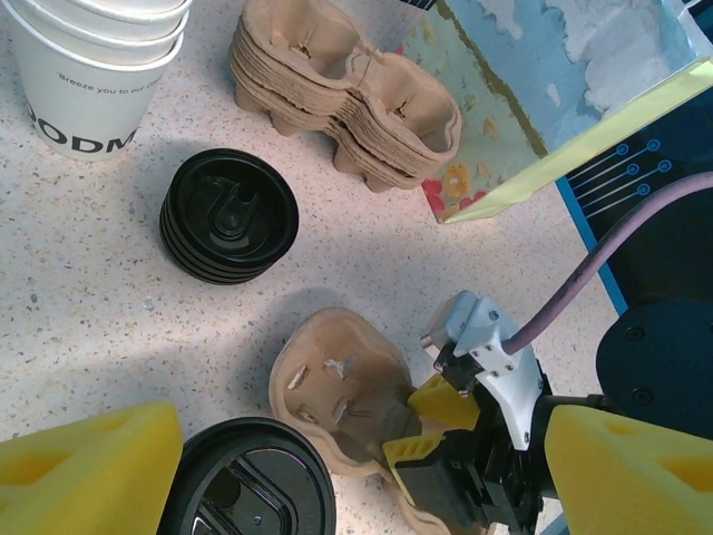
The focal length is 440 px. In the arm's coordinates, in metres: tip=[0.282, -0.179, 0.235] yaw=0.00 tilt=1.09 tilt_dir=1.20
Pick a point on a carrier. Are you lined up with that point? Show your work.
Carrier: at (328, 385)
Spot straight below the gripper: (201, 462)
Offset right in the picture ≈ 0.116 m
Offset up in the picture ≈ 0.069 m
Picture right, in the arm's axes = (cos(yaw), sin(yaw)) = (cos(0.00), sin(0.00)) = (1.000, 0.000)
Picture up, in the arm's axes = (-sin(yaw), cos(yaw)) = (0.000, 1.000)
Move = offset right * picture right + offset up * picture up = 0.116 * (1.000, 0.000) + 0.069 * (0.000, 1.000) = (0.116, 0.069) m
Target = tip + move = (0.282, -0.179) + (0.116, 0.069) = (0.398, -0.110) m
Distance to move = sqrt(0.116^2 + 0.069^2) = 0.135 m
Lined up (within 0.02 m)? 0.135 >= 0.02, so no
